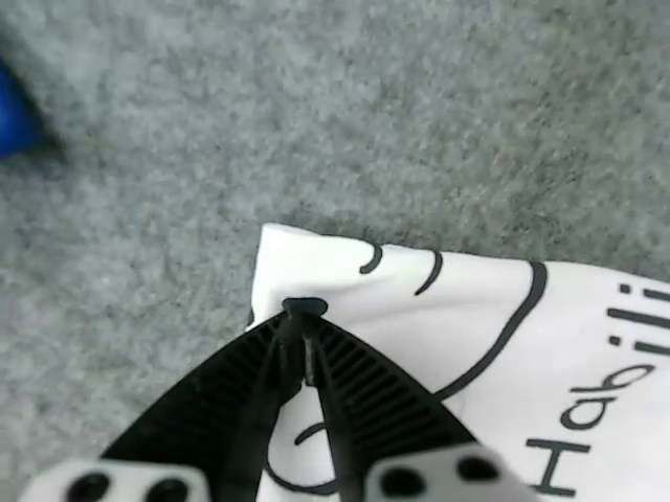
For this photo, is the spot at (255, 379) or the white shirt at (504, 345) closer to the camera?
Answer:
The spot at (255, 379) is nearer the lens.
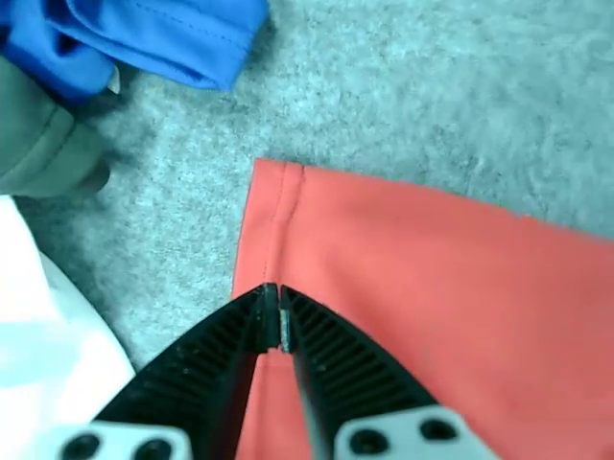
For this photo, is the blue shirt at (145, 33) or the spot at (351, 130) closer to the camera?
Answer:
The blue shirt at (145, 33) is nearer the lens.
